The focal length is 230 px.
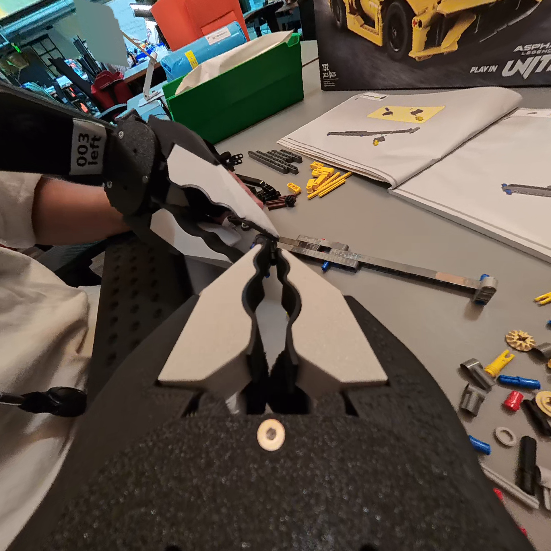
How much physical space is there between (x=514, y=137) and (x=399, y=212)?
5.90 inches

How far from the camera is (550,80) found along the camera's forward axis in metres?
0.277

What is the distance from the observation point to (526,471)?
0.352ft

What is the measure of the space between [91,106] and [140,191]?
512.2cm

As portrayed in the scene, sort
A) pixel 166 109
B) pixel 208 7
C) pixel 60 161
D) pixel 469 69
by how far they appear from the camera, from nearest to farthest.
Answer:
1. pixel 60 161
2. pixel 469 69
3. pixel 166 109
4. pixel 208 7

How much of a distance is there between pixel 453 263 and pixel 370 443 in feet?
0.616

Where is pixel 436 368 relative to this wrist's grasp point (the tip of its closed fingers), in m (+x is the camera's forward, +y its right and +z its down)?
(-0.007, 0.102, 0.074)

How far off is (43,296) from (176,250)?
0.178 meters

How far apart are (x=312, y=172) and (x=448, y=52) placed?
261mm

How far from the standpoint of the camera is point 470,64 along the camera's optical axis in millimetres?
318

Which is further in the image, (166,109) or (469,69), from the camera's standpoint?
(166,109)

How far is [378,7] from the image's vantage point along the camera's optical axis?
351 millimetres

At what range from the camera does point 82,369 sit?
0.217 metres

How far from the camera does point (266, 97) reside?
48.1 centimetres

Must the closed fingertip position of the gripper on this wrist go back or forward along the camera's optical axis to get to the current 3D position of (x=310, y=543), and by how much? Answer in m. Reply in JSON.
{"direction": "back", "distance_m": 0.115}

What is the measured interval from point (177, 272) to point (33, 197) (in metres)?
0.211

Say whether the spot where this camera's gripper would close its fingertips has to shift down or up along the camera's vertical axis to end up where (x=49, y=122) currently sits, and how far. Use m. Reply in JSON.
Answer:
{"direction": "up", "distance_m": 0.078}

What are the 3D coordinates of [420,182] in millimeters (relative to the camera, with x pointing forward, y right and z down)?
(244, 153, -98)

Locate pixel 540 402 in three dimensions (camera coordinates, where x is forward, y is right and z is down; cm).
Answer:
(12.0, 13.8, 6.6)

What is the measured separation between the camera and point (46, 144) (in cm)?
14.4

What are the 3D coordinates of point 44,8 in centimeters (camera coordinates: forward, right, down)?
(407.3, -406.8, -471.0)

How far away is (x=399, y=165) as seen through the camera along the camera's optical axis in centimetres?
26.0

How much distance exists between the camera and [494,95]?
27.0 centimetres

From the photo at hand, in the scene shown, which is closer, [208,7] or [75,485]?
[75,485]

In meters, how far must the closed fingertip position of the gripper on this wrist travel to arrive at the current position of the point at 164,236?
0.096

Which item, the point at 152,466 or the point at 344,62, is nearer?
the point at 152,466

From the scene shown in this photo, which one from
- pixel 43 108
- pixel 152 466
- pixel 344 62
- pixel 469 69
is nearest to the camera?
pixel 152 466
